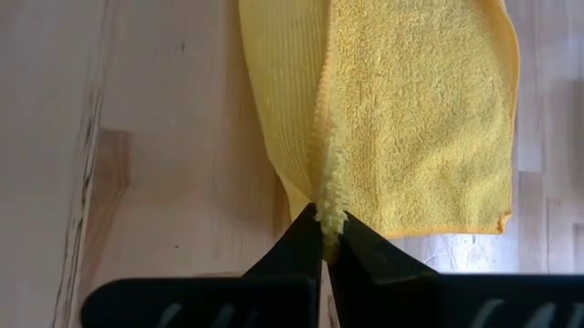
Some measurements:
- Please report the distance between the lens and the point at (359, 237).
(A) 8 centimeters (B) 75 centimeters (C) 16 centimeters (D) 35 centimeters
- (A) 8 centimeters
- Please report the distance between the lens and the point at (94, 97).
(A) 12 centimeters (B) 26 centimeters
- (A) 12 centimeters
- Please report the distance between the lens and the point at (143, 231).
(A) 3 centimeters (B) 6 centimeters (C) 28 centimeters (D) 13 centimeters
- (D) 13 centimeters
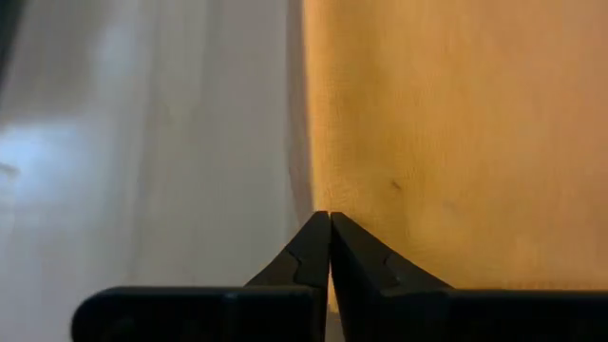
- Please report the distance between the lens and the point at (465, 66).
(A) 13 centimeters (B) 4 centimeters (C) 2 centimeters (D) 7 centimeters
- (A) 13 centimeters
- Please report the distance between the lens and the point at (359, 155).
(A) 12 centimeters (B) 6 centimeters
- (A) 12 centimeters
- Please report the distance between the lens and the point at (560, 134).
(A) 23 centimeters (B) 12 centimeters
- (B) 12 centimeters
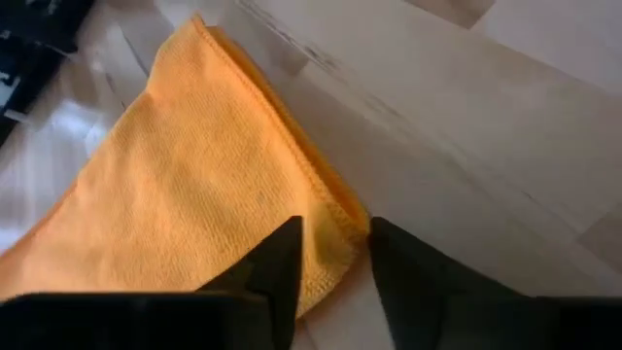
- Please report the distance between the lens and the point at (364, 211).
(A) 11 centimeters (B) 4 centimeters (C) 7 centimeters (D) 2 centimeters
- (A) 11 centimeters
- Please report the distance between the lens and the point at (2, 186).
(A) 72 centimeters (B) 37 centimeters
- (B) 37 centimeters
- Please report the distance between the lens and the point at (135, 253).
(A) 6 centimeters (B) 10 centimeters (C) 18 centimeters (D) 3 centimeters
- (C) 18 centimeters
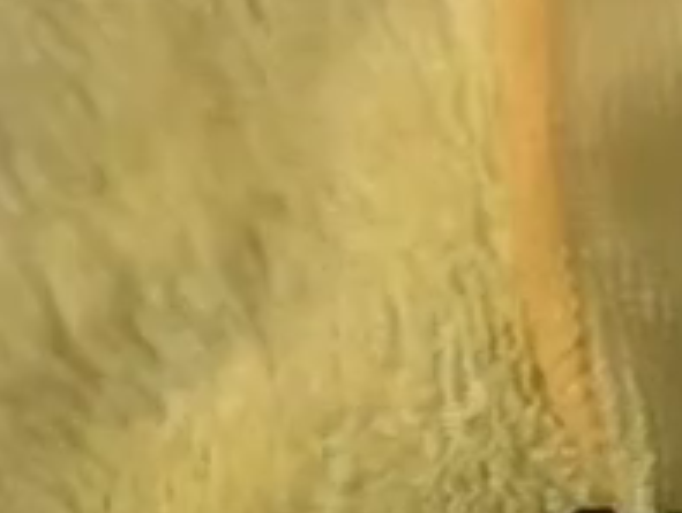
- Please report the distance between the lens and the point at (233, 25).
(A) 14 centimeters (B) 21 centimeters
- (A) 14 centimeters
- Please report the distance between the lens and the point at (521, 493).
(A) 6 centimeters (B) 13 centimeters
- (B) 13 centimeters
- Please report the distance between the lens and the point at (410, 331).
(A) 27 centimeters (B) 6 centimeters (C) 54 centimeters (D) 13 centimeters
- (D) 13 centimeters
